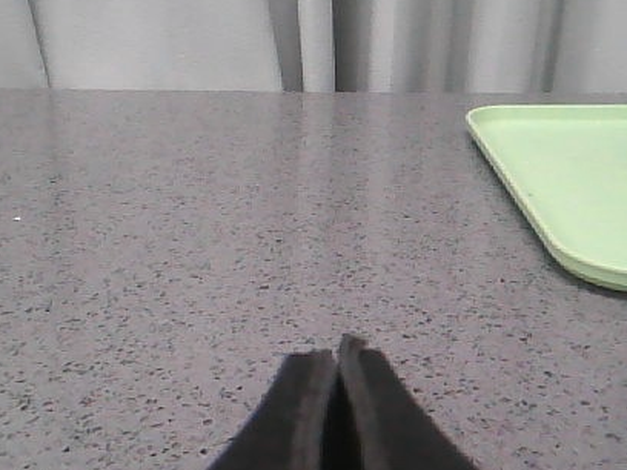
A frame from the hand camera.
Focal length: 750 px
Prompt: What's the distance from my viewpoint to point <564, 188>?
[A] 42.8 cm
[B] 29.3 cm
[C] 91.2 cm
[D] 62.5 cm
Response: [A] 42.8 cm

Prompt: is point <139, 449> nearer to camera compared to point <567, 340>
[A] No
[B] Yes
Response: [B] Yes

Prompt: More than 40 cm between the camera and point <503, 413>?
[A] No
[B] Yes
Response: [A] No

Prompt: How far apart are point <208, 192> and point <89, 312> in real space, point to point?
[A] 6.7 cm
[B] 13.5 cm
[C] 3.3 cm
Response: [B] 13.5 cm

